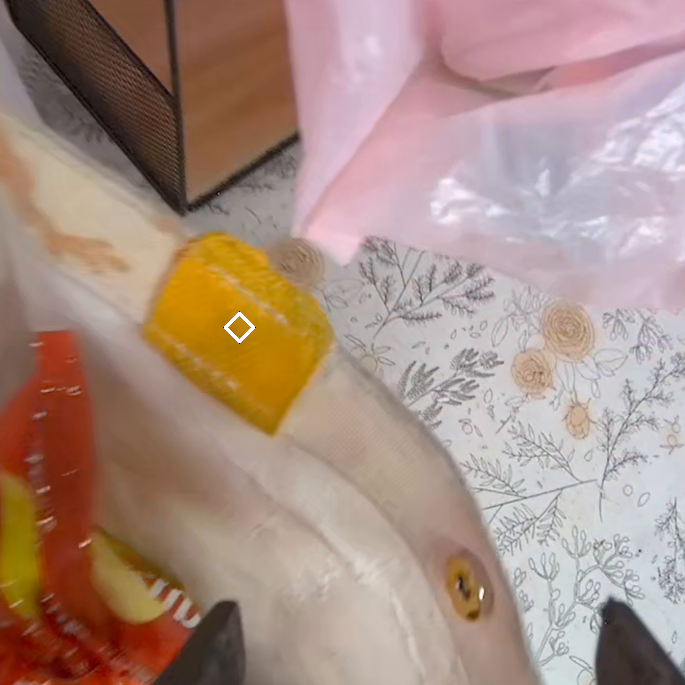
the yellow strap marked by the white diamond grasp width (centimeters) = 4.1
